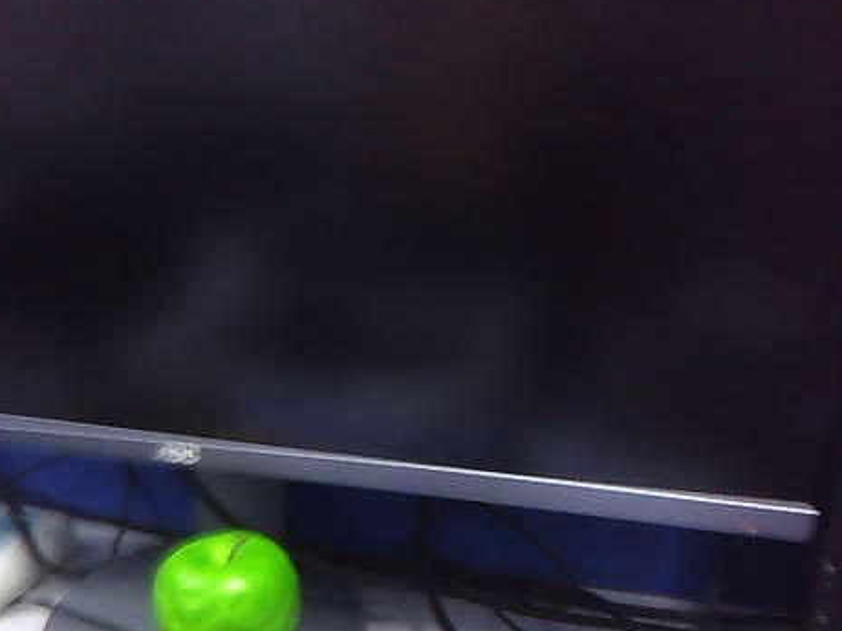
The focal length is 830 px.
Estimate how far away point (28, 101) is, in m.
0.416
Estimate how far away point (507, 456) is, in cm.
40.0
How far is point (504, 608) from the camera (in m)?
0.533
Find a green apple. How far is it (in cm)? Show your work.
Location: (227, 582)
Opposite edges: (154, 597), (299, 597)
Apparent size = 299 - 154 = 145 px
Physical size ≈ 7.7 cm
Depth = focal length · physical size / apparent size = 830 · 7.7 / 145 = 44.1 cm
